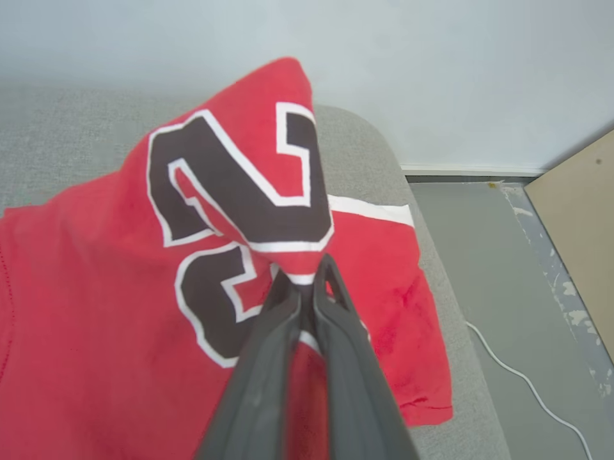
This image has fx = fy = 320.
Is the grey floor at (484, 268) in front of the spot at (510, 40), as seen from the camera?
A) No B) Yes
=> A
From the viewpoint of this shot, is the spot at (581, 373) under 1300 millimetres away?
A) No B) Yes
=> B
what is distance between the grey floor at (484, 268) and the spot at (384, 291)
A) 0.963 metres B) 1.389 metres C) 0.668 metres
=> C
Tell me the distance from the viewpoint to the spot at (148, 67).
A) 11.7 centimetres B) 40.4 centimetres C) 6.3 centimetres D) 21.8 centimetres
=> B
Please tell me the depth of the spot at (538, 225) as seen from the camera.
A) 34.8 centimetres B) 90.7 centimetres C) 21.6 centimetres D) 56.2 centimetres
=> B
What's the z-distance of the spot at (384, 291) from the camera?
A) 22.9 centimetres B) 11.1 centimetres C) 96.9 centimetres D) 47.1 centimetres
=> A
